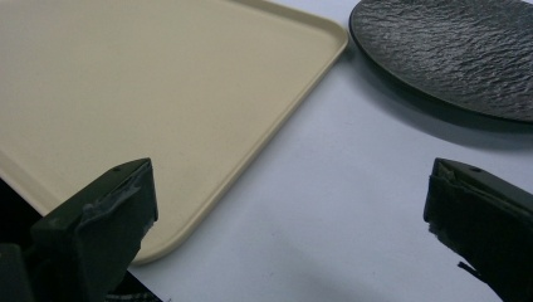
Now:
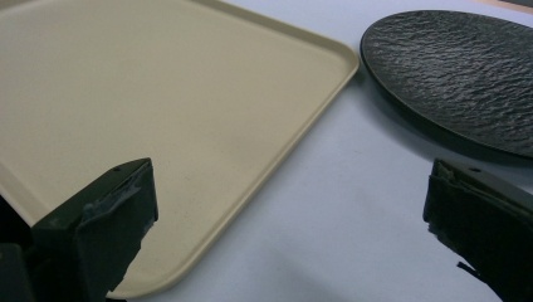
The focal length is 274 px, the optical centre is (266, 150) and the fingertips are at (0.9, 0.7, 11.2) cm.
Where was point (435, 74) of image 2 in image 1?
[424, 48]
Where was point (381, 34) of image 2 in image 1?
[370, 10]
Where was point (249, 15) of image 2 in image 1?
out of view
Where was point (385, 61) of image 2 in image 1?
[374, 36]
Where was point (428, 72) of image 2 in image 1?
[416, 46]
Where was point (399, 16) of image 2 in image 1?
out of view
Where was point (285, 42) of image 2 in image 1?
[275, 21]
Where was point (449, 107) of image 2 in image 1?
[437, 78]
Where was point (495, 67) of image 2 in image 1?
[483, 39]
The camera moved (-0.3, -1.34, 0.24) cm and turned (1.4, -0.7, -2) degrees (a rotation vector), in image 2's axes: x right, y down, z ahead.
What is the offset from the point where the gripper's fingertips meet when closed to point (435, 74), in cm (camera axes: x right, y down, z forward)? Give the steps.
Same point in image 1: (424, 48)
Lens distortion: small
Corrected for the turn = (424, 48) rotated by (-1.4, 0.7, 2) degrees = (430, 60)
Disparity in y = 60 - 74 = -14 px
Pixels from centre = 60 - 150 = -90 px
Depth = (focal length * move down - pixels from centre * move ahead) / disparity = (274 * (-1.34) - (-90) * 0.24) / (-14) = (-367.16 - (-21.6)) / (-14) = -345.56 / (-14) = 24.7 cm
Right of the camera ≈ 15.5 cm
Down from the camera ≈ -6.9 cm
Offset = (right, down, depth) - fingertips = (15.5, -6.9, 24.7) - (0.9, 0.7, 11.2) = (14.6, -7.6, 13.5) cm
Between the fingers? no
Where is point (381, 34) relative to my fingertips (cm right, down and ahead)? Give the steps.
Same point in image 1: (370, 10)
Lens distortion: small
Corrected for the turn = (370, 10) rotated by (-1.4, 0.7, 2) degrees = (377, 21)
Disparity in y = 21 - 34 = -13 px
Pixels from centre = 21 - 150 = -129 px
Depth = (focal length * move down - pixels from centre * move ahead) / disparity = (274 * (-1.34) - (-129) * 0.24) / (-13) = (-367.16 - (-30.96)) / (-13) = -336.2 / (-13) = 25.9 cm
Right of the camera ≈ 11.0 cm
Down from the camera ≈ -11.0 cm
Offset = (right, down, depth) - fingertips = (11.0, -11.0, 25.9) - (0.9, 0.7, 11.2) = (10.1, -11.7, 14.7) cm
Between the fingers? no
